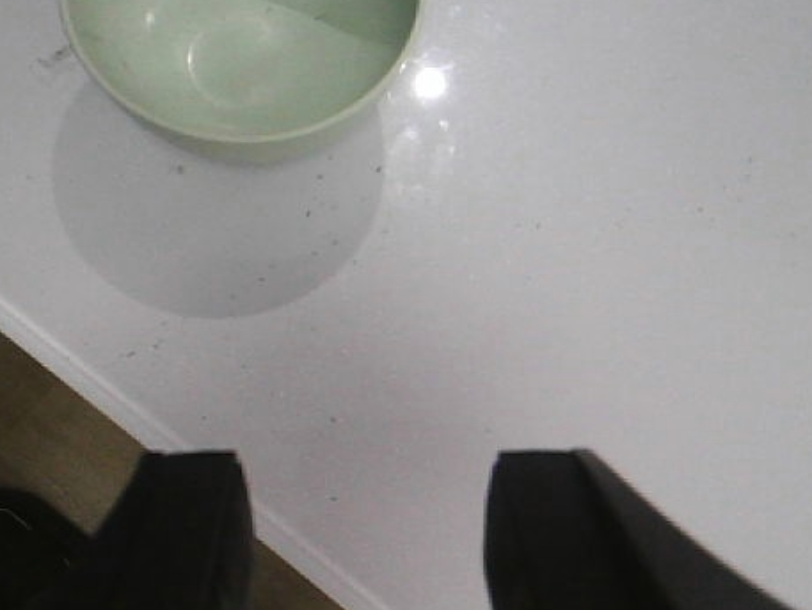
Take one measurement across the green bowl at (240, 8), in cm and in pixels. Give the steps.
True size ≈ 12.7 cm
Edge pixels: (63, 16), (416, 16)
Size in pixels = 416 - 63 = 353 px
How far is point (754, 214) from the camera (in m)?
0.372
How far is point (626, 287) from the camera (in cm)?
35.8
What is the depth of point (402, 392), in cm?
33.7
